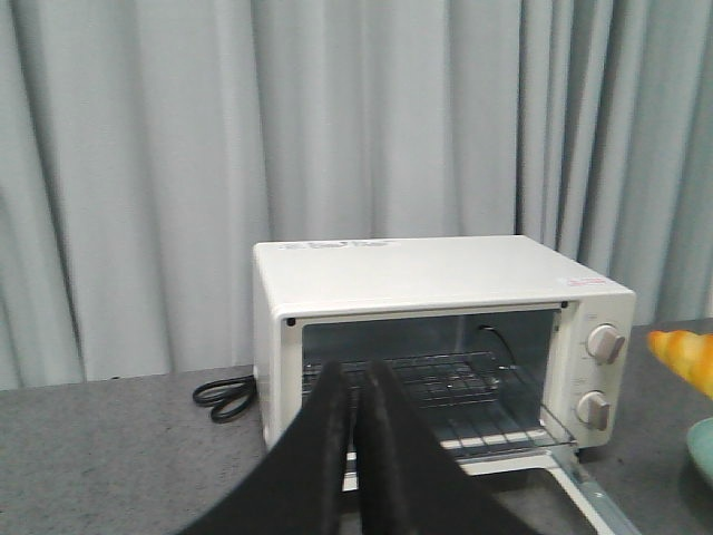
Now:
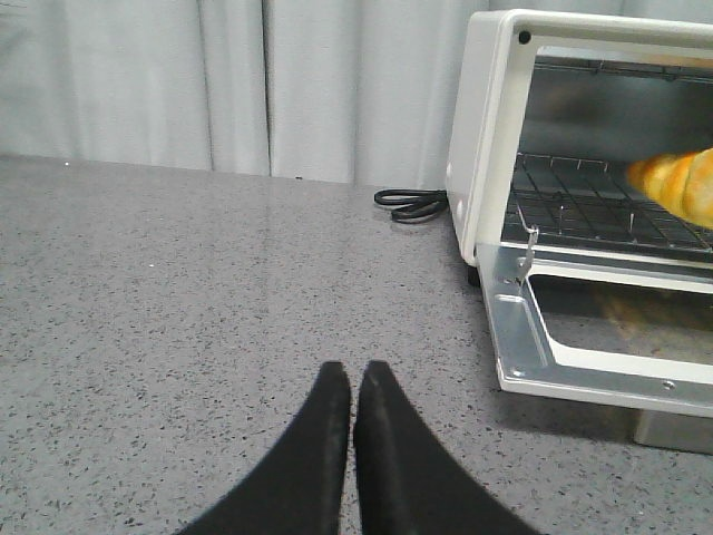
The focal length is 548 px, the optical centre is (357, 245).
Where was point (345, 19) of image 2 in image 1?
[144, 239]
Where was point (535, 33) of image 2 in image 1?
[298, 319]
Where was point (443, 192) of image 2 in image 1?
[254, 381]
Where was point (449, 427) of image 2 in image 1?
out of view
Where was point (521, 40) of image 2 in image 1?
[289, 324]
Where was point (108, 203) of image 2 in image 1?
out of view
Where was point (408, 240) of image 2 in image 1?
[226, 444]
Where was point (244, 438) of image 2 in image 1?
out of view
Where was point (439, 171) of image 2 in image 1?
[249, 348]
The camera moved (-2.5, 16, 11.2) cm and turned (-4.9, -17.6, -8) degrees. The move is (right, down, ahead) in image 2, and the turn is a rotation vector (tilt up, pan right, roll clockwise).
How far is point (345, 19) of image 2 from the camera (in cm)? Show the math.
In image 1: (144, 239)
Lens distortion: small
With the camera's turn undone = (144, 239) rotated by (4.9, 17.6, 8) degrees = (327, 177)
Shift in y = 177 - 19 = 158 px
Pixels from centre = 177 - 245 = -68 px
Depth = (focal length × move down - pixels from centre × move ahead) / shift = (548 × 16 - (-68) × 11.2) / 158 = (8768 - (-761.6)) / 158 = 9529.6 / 158 = 60.3 cm
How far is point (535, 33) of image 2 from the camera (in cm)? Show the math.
In image 1: (298, 319)
Lens distortion: small
With the camera's turn undone = (298, 319) rotated by (4.9, 17.6, 8) degrees = (461, 275)
Shift in y = 275 - 33 = 242 px
Pixels from centre = 275 - 245 = 30 px
Depth = (focal length × move down - pixels from centre × move ahead) / shift = (548 × 16 - 30 × 11.2) / 242 = (8768 - 336) / 242 = 8432 / 242 = 34.8 cm
